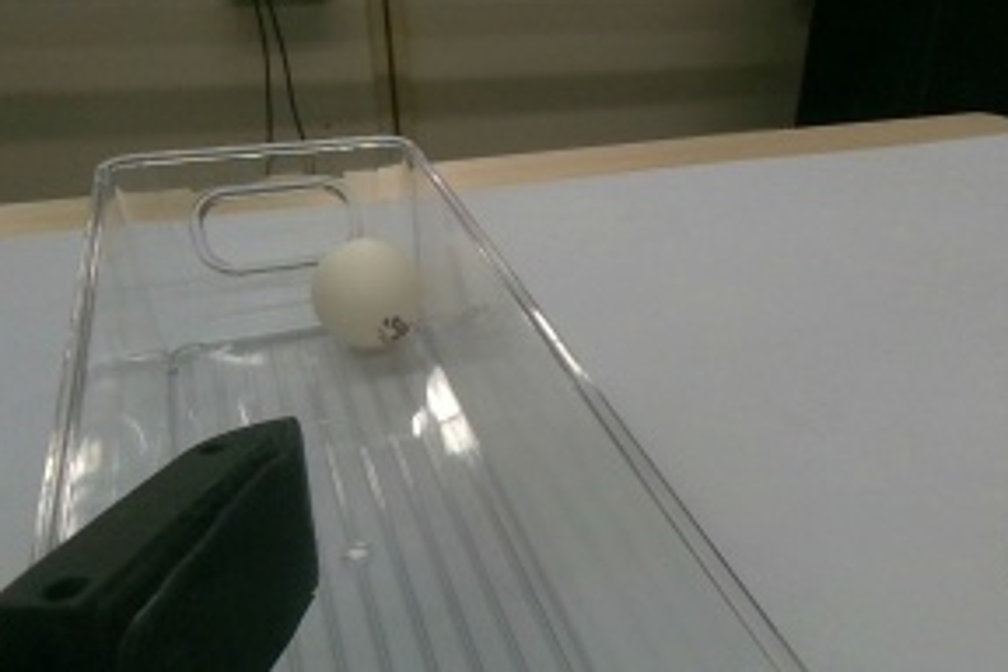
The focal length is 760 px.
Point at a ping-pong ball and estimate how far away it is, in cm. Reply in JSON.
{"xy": [362, 285], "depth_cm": 27.7}
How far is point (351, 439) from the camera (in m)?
0.253
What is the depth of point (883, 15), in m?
1.251
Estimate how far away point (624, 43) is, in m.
1.536
